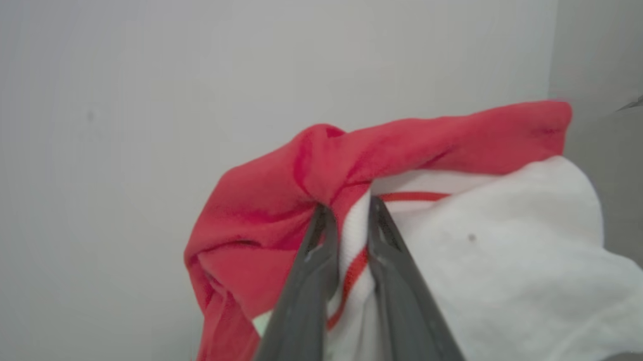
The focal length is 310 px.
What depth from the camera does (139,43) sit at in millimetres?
349

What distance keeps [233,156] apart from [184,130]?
0.07 meters

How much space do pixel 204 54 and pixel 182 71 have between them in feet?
0.11

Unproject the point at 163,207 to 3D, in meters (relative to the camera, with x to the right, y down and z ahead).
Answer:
(-0.220, 0.038, 0.460)

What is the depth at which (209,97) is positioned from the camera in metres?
0.40

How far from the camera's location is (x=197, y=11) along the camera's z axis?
351 millimetres

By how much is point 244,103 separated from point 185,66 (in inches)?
3.19

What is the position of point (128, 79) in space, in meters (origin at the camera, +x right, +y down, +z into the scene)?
(-0.218, -0.115, 0.362)

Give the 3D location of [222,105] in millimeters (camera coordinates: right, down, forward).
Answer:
(-129, -97, 413)

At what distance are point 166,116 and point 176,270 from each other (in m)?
0.25

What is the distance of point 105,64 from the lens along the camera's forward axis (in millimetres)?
347

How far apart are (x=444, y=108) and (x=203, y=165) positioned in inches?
16.32

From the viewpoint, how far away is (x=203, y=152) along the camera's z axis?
1.433ft

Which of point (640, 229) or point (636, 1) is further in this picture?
point (636, 1)

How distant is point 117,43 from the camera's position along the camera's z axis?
0.34 meters

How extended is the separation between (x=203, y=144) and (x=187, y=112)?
1.90 inches

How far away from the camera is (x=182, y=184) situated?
45.2 cm

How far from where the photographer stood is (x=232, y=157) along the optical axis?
1.489 feet

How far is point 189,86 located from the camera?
1.270 feet
